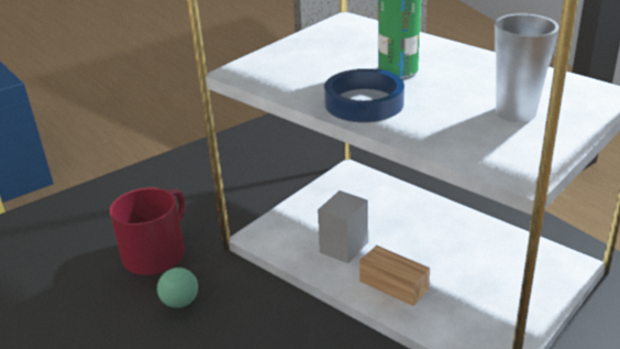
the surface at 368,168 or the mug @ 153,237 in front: mug @ 153,237
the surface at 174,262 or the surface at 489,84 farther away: surface at 174,262
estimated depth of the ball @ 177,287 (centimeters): 95.5
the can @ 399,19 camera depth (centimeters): 85.5
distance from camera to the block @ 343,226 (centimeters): 98.6
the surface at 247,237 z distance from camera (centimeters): 108.2
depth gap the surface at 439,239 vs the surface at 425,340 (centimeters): 16.8
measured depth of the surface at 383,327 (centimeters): 91.6
